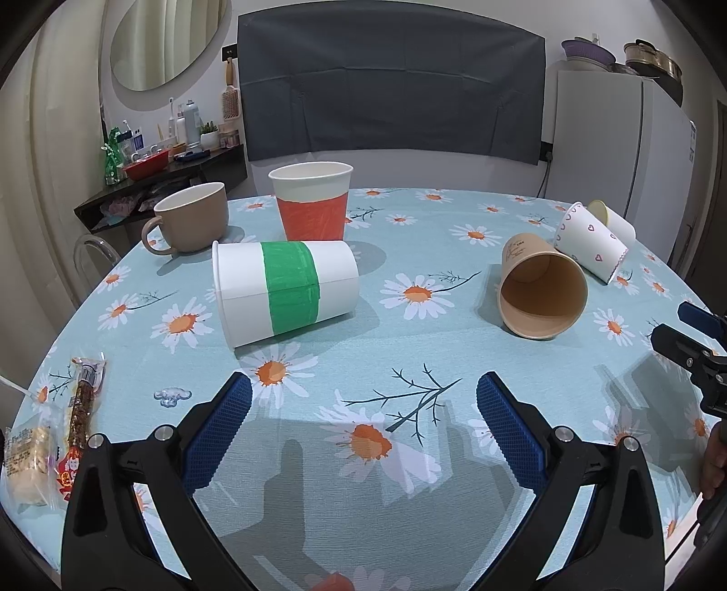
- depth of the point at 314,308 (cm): 17.7
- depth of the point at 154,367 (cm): 16.4
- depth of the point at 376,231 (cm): 33.8
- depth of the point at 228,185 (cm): 78.5
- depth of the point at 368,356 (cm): 18.2
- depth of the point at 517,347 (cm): 18.4
